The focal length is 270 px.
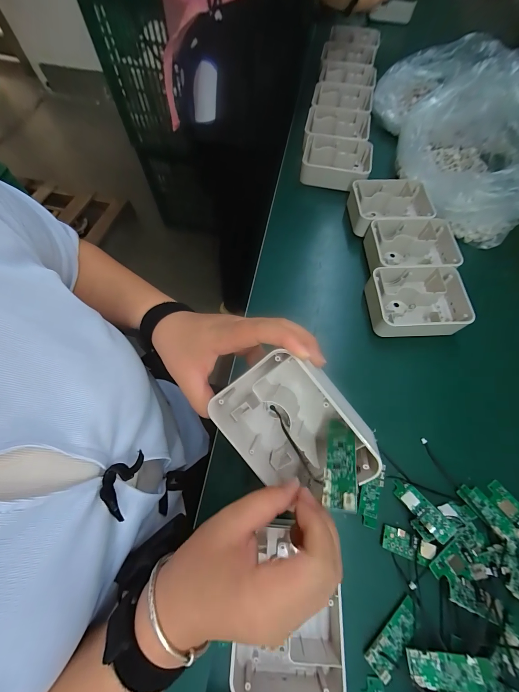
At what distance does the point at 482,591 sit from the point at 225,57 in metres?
0.902

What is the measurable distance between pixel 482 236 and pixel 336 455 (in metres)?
0.489

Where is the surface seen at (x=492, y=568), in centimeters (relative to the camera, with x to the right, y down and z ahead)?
(24.3, 23.2, 28.2)

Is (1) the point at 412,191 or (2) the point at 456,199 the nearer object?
(2) the point at 456,199

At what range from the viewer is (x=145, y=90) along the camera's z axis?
2.875 ft

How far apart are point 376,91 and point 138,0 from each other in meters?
0.609

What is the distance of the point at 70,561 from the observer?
7.29 inches

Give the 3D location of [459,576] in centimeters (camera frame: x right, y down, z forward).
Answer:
(21.0, 24.1, 28.4)

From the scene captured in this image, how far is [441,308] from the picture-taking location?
1.347 ft

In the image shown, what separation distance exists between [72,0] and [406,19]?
5.116ft

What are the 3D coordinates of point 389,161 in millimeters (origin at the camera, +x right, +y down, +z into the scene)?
(269, -383, 562)

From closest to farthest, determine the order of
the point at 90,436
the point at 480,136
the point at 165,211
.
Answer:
the point at 90,436, the point at 480,136, the point at 165,211

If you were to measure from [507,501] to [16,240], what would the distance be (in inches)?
21.48

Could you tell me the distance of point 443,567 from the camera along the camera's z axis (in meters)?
0.276

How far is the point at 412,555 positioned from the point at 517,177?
20.43 inches

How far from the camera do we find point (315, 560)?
0.513 ft

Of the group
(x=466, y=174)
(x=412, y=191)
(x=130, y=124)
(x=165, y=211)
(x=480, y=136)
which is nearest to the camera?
(x=466, y=174)

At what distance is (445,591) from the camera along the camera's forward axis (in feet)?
0.915

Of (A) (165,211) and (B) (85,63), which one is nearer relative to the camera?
(A) (165,211)

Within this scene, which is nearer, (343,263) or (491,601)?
(491,601)

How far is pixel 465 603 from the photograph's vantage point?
10.65 inches

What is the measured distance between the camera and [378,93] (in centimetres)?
57.8

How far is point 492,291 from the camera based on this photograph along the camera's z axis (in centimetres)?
46.7
